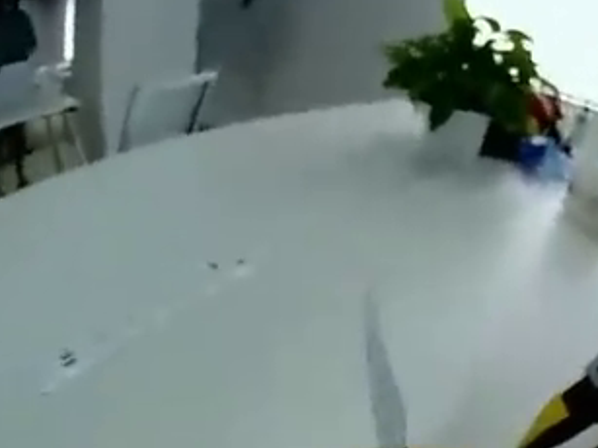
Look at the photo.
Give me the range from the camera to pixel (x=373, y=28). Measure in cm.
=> Roughly 229 cm from the viewpoint.
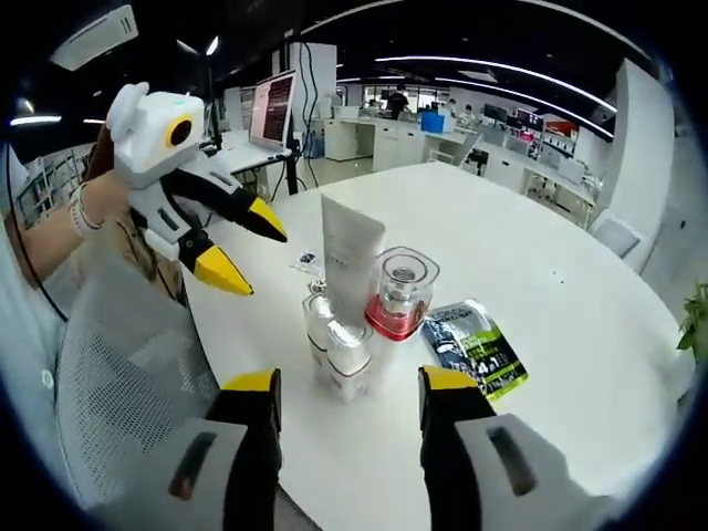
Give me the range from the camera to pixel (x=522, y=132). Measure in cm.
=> Roughly 291 cm from the viewpoint.
